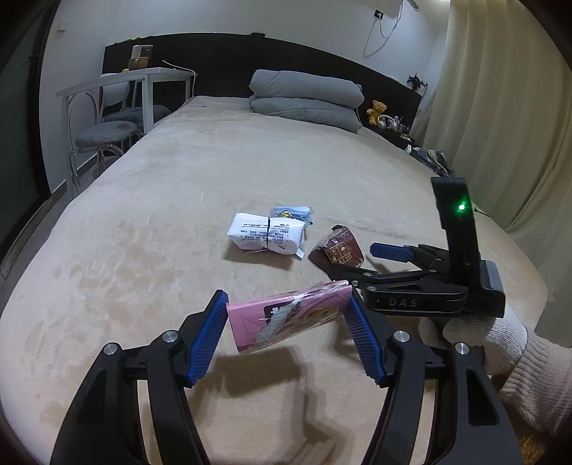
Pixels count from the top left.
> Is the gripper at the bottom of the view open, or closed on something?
The gripper is closed on a pink packet.
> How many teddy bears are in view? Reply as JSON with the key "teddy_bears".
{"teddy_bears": 1}
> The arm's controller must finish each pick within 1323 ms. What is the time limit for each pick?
Each pick must be finished within 1323 ms.
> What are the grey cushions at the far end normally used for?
They are normally used for resting the head or body on comfortably.
> i need the depth for the spot near (336, 248)
A rough figure will do. Write numbers in words.
two hundred forty-eight millimetres
